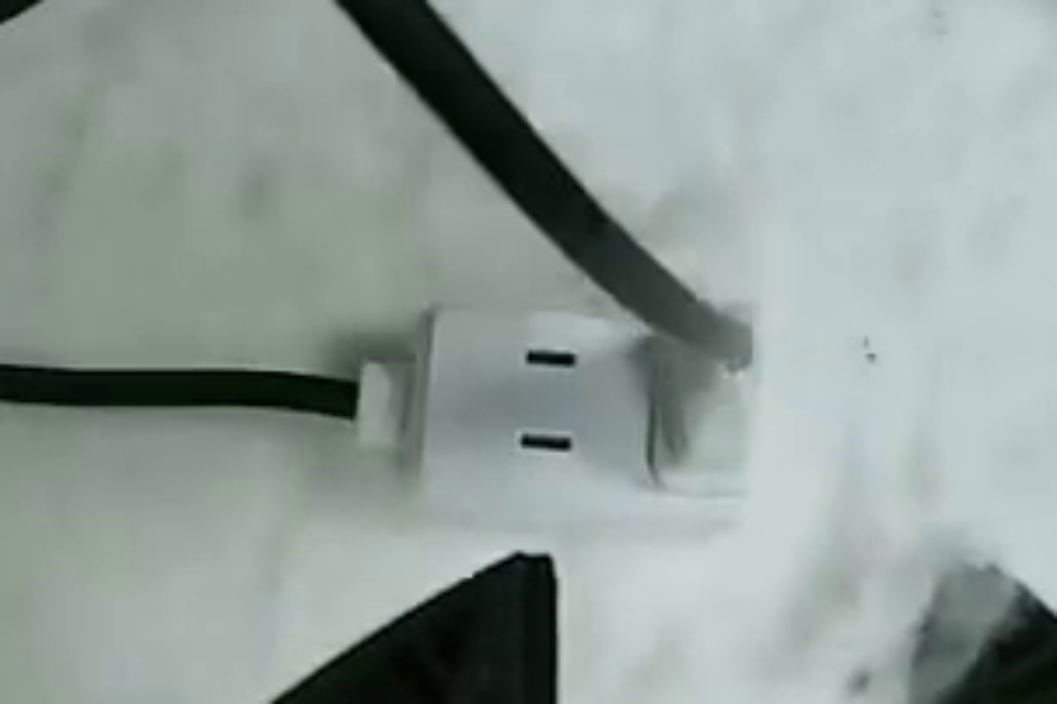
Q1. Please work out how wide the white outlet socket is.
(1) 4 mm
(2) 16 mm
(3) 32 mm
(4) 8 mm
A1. (3)

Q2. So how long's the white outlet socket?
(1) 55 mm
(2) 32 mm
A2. (1)

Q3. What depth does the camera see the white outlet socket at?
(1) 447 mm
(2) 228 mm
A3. (2)

